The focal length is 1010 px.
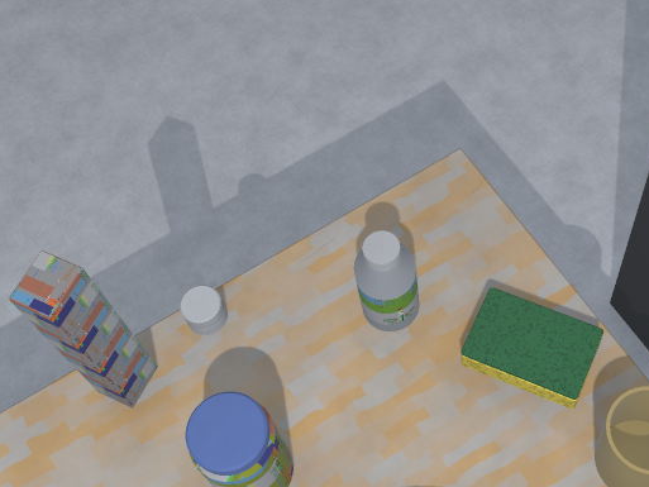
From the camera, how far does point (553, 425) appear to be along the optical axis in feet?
2.708

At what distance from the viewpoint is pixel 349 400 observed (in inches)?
33.82

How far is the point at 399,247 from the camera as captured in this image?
2.613ft

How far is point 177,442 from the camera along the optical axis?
0.861 metres

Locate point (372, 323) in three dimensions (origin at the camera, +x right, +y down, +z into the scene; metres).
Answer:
(0.042, 0.070, 0.882)

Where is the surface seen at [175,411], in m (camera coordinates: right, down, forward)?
(-0.128, 0.145, 0.875)

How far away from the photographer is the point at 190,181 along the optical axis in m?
1.887

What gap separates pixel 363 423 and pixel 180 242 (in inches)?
40.73

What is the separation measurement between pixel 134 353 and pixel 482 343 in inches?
11.41

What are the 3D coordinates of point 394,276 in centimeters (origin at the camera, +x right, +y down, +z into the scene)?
(5.6, 2.6, 80.8)

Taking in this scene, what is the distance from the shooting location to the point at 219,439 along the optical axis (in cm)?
73.7

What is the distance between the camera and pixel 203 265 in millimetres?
1800

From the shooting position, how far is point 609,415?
74.5 cm

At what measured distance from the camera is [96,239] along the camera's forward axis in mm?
1853
